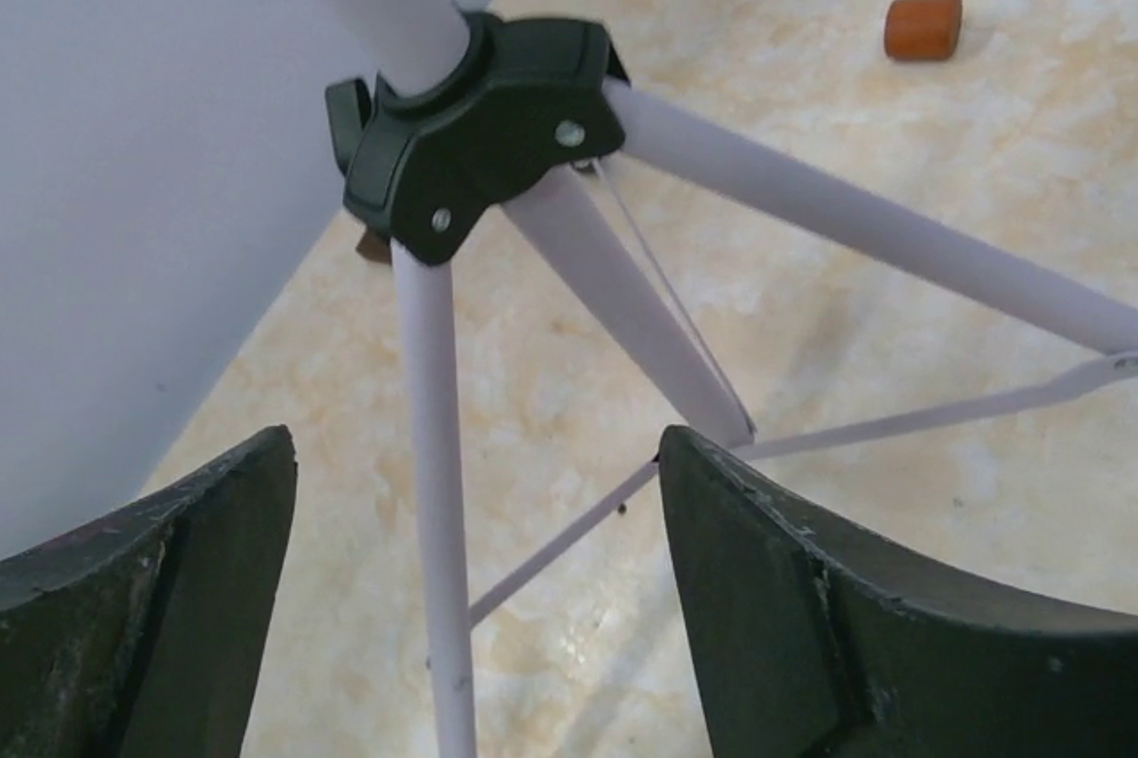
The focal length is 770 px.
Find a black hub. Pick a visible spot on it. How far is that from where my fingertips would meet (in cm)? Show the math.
Where the fingertips would meet: pixel (477, 443), depth ≈ 14.9 cm
Black hub: pixel (480, 130), depth ≈ 15.1 cm
Ahead = object depth - fingertip depth = 15.1 - 14.9 = 0.2 cm
Right of the fingertips ≈ 0.1 cm
Down from the fingertips ≈ -6.1 cm
Total distance = √(ahead² + right² + down²) = √(0.2² + 0.1² + (-6.1)²) = 6.1 cm
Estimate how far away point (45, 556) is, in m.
0.085
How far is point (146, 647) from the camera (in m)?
0.084
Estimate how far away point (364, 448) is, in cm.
47.0
